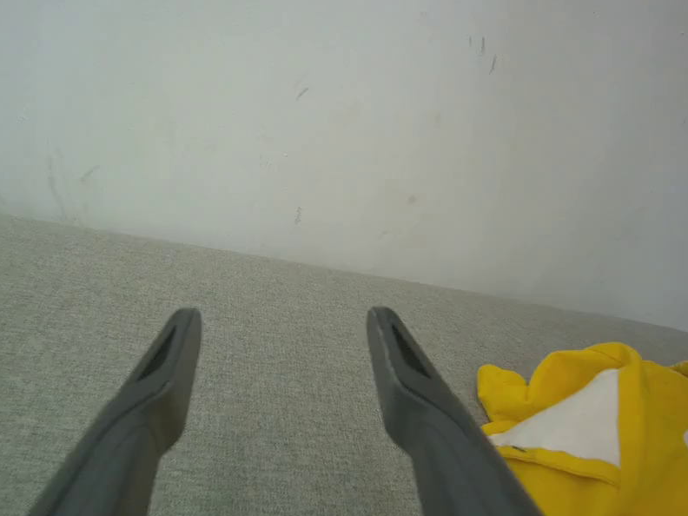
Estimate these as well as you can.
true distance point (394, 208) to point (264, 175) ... 15 centimeters
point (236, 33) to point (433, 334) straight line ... 31 centimeters
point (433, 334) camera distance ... 32 centimeters
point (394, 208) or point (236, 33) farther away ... point (394, 208)
